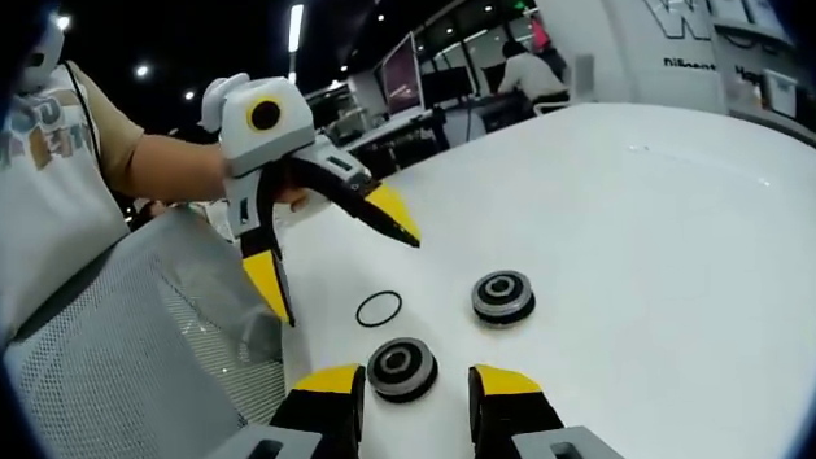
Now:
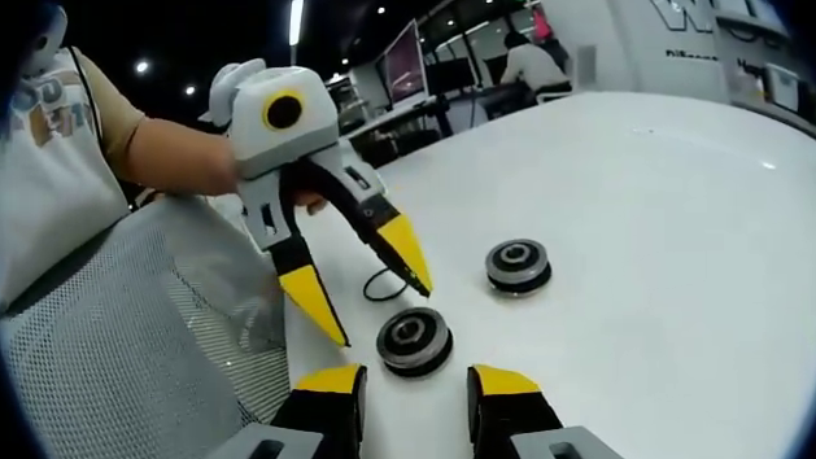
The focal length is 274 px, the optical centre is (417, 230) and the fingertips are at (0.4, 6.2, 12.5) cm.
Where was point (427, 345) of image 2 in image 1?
[414, 374]
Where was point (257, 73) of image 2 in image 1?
[242, 84]
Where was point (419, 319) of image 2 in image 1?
[406, 349]
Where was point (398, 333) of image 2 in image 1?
[387, 363]
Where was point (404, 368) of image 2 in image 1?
[393, 395]
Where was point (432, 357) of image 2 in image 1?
[419, 385]
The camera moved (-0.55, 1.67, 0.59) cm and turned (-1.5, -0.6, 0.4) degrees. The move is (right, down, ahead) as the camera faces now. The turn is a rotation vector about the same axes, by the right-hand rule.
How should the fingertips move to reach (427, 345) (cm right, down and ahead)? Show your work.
Match in image 1: (414, 374)
Lens distortion: too large to triangulate
Depth by eye: about 13.4 cm
Right of the camera: about 0.5 cm
Down from the camera: about 6.0 cm
Offset = (right, down, depth) - fingertips = (0.5, 6.0, 13.4) - (0.4, 6.2, 12.5) = (0.1, -0.2, 0.9) cm
Between the fingers? maybe
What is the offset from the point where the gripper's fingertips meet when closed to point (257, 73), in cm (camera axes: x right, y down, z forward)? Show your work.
Match in image 1: (242, 84)
Lens distortion: too large to triangulate
Depth by eye: about 14.6 cm
Right of the camera: about -11.3 cm
Down from the camera: about -11.2 cm
Offset = (right, down, depth) - fingertips = (-11.3, -11.2, 14.6) - (0.4, 6.2, 12.5) = (-11.7, -17.4, 2.1) cm
Between the fingers? no
